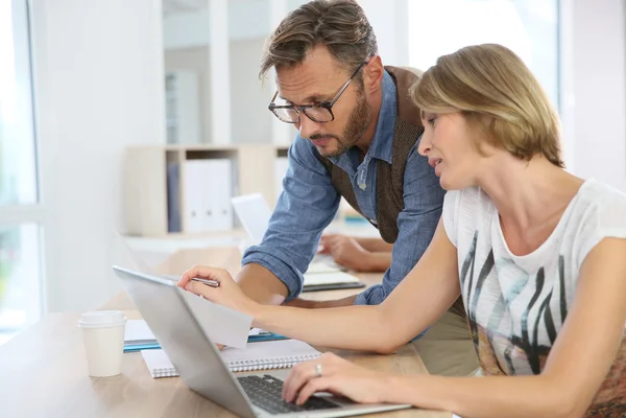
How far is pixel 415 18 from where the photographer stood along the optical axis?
429 cm

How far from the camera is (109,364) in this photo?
3.92 ft

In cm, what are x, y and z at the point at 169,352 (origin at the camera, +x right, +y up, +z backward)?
(-21, -21, -112)

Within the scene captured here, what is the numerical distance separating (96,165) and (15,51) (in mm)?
654

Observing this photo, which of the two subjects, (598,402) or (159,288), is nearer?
(159,288)

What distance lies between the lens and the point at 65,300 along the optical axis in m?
3.81

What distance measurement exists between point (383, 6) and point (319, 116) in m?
2.71

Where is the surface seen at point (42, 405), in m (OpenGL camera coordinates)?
(-0.37, -0.27, -1.06)

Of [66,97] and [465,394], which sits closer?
[465,394]

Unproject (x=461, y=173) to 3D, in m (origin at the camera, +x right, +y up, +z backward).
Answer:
(0.24, 0.06, -1.26)

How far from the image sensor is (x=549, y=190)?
4.02 feet

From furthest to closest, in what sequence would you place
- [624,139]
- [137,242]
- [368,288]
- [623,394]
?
[624,139]
[137,242]
[368,288]
[623,394]

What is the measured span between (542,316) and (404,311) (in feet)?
0.85

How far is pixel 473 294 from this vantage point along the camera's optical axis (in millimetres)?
1320

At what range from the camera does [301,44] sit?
159 centimetres

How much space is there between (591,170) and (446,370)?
323 cm

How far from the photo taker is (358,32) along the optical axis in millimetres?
1627

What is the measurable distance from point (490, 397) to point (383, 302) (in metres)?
0.41

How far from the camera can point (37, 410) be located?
1.04m

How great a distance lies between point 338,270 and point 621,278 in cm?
121

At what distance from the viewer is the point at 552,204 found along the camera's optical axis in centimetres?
122

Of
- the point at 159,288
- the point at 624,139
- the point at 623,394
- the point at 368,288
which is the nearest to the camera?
the point at 159,288

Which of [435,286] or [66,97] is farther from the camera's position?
[66,97]
